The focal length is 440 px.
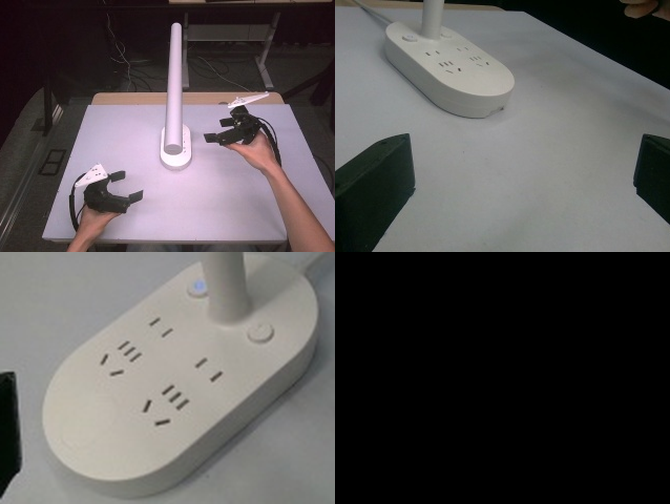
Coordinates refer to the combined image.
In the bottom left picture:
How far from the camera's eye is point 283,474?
9.32 inches

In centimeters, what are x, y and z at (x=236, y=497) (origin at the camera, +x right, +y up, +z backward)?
(3.6, -6.2, -23.6)

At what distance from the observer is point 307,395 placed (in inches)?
10.11

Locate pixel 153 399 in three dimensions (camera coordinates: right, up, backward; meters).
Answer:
(-0.008, -0.011, -0.241)

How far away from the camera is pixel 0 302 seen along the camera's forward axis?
1.171ft

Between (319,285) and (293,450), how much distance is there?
0.121 metres

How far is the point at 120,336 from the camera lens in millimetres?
270

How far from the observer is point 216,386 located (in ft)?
0.777

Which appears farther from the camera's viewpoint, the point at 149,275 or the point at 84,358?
the point at 149,275

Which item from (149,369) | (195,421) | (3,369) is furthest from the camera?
(3,369)

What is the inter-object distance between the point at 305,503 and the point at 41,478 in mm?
150

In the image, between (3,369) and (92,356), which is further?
(3,369)

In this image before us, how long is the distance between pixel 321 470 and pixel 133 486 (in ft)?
0.324

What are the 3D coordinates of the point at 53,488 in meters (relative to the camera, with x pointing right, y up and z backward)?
(-0.066, -0.064, -0.261)

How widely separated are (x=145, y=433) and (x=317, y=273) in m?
0.169

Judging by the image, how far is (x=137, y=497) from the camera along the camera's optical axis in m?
0.242

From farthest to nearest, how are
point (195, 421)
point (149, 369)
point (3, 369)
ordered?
point (3, 369), point (149, 369), point (195, 421)

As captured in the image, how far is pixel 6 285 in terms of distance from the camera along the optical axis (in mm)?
366

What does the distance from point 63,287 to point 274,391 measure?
19.3 centimetres

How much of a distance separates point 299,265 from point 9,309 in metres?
0.225

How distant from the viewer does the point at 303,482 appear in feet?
0.761

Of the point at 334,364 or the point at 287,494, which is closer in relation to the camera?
the point at 287,494

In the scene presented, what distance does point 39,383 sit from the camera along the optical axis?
0.304m
